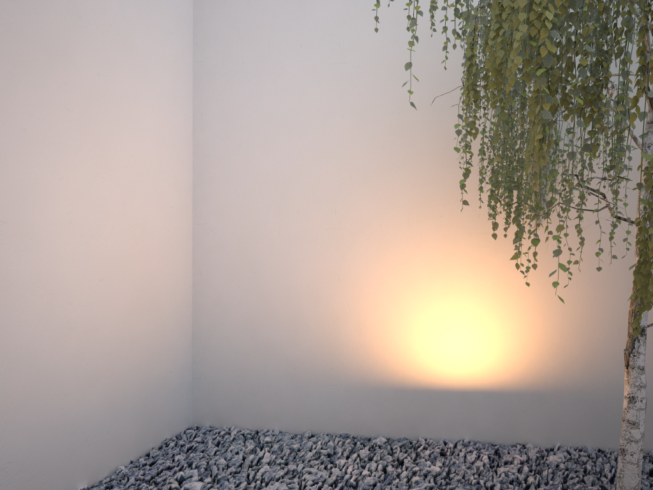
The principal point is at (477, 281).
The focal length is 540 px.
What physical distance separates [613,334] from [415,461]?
3.99ft

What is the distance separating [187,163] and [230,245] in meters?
0.50

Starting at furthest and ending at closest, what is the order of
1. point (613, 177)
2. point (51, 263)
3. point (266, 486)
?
point (266, 486) → point (51, 263) → point (613, 177)

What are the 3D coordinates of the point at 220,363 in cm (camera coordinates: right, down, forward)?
(-145, 47, 305)

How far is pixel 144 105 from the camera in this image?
101 inches

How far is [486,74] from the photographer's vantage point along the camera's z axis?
1888 mm

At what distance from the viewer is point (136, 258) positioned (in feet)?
8.42

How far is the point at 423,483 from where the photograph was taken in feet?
8.02

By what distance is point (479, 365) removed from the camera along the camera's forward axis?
2.94 m

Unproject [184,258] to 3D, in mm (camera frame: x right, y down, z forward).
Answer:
(-1607, -124, 2937)

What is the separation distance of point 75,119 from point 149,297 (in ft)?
2.92

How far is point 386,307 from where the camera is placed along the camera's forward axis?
9.69 ft

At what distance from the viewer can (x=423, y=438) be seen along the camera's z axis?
300cm

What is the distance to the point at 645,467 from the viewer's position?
2706mm

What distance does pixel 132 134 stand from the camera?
249cm

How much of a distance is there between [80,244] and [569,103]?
2068 millimetres

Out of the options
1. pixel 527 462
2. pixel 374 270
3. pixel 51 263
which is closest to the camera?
pixel 51 263

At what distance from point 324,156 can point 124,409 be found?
5.14ft

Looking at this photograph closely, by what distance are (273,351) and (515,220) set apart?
5.17 feet

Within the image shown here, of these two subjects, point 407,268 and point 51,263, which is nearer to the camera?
point 51,263

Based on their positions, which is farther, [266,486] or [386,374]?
[386,374]

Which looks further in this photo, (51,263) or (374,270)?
(374,270)

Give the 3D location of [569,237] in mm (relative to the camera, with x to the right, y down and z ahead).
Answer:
(486, -235, 2849)
